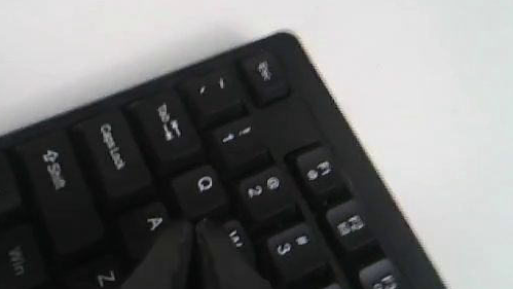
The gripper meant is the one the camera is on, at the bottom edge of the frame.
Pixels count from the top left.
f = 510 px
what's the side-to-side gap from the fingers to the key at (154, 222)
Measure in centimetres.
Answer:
Estimate: 1.1 centimetres to the left.
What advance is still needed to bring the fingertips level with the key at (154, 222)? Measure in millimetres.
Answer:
33 millimetres more.
